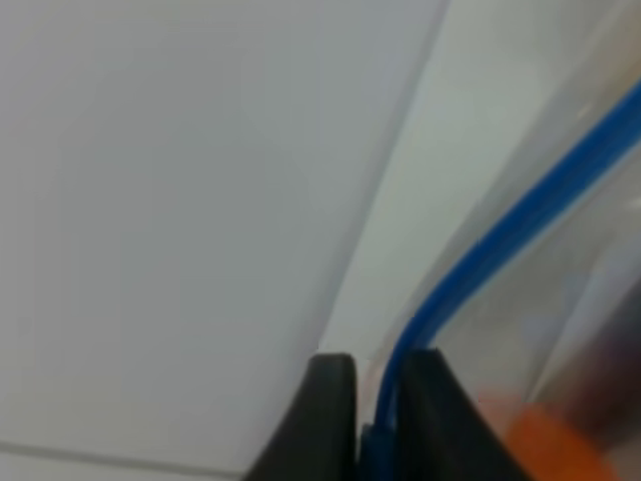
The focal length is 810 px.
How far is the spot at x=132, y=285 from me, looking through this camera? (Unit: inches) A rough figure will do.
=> It's roughly 17 in from the lens.
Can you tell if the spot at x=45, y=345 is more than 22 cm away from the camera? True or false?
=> True.
